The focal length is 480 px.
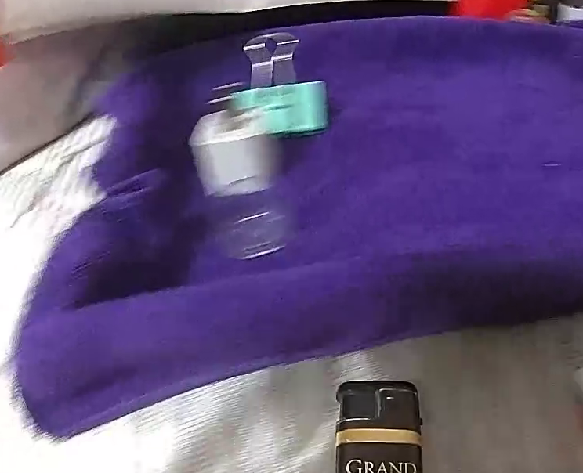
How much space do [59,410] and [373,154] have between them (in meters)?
0.166

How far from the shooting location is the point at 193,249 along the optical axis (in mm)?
184

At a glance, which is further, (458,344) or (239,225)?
(239,225)

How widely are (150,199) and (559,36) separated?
0.274 metres

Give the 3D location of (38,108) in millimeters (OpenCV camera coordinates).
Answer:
(-164, -94, 278)

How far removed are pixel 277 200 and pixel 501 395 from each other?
0.118 m

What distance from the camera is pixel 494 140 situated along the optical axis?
221mm

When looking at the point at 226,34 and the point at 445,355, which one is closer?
the point at 445,355

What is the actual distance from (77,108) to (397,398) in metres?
0.289

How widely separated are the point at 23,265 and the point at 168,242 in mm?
100

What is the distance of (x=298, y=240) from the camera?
0.603 ft

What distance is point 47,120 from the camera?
0.949 ft

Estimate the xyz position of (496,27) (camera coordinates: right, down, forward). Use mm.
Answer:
(120, -144, 272)

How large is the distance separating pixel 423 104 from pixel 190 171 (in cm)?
12.6

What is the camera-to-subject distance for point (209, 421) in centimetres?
13.9

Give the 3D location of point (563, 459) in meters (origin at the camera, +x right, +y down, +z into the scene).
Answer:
(0.079, 0.062, 0.112)

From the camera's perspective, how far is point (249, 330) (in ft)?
0.423

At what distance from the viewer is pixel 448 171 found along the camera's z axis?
0.673ft

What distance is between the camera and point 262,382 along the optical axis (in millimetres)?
146

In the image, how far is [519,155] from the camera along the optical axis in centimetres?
21.2

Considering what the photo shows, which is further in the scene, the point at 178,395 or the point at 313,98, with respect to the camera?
the point at 313,98

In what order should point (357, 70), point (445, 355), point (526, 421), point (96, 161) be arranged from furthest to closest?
point (357, 70) → point (96, 161) → point (445, 355) → point (526, 421)

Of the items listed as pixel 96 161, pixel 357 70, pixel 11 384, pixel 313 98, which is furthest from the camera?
pixel 357 70
